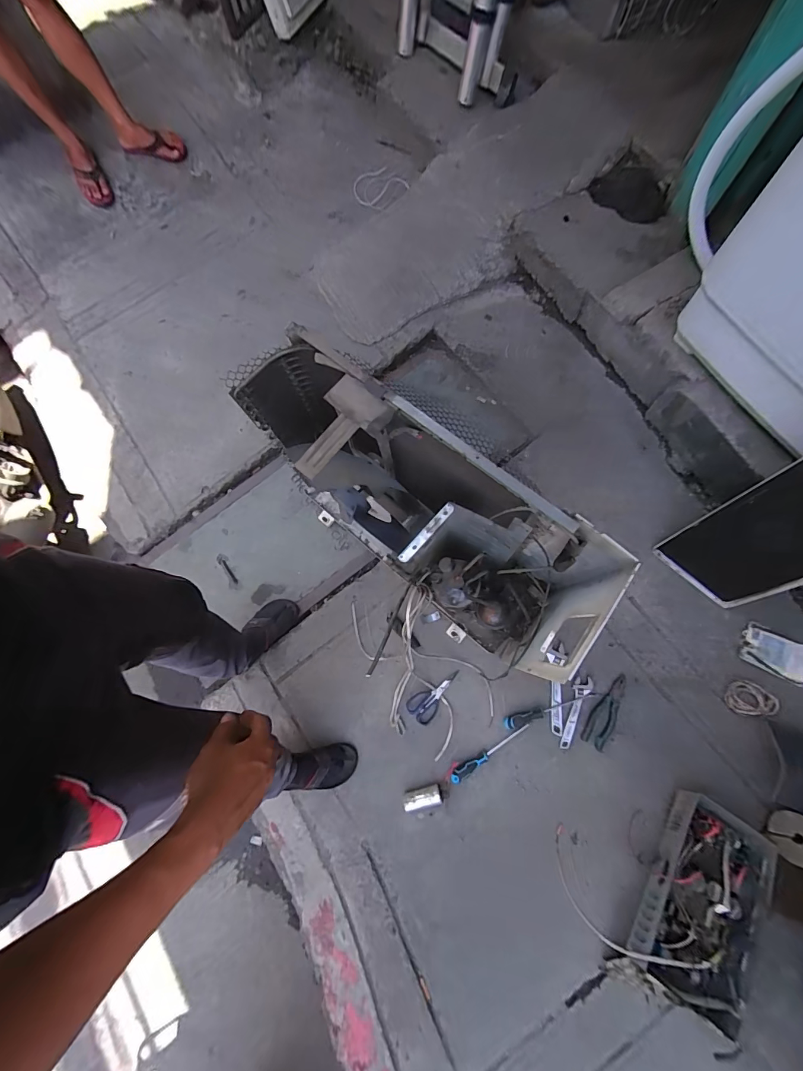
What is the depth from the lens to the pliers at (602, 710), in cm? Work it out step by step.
Edges: (623, 673), (593, 746)
True span across the view ≈ 20.8 cm
Apparent span = √((623 − 593)² + (746 − 673)²) = 79 px
Focal length ≈ 400 px
Depth = focal length × true span ÷ apparent span = 400 × 20.8 ÷ 79 = 105.3 cm
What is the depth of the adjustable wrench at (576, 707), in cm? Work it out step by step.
Edges: (585, 677), (568, 749)
True span across the view ≈ 20.0 cm
Apparent span = √((585 − 568)² + (749 − 677)²) = 74 px
Depth = focal length × true span ÷ apparent span = 400 × 20.0 ÷ 74 = 108.1 cm
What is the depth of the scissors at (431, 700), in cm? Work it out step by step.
Edges: (455, 671), (426, 725)
True span across the view ≈ 17.2 cm
Apparent span = √((455 − 426)² + (725 − 671)²) = 61 px
Depth = focal length × true span ÷ apparent span = 400 × 17.2 ÷ 61 = 112.8 cm
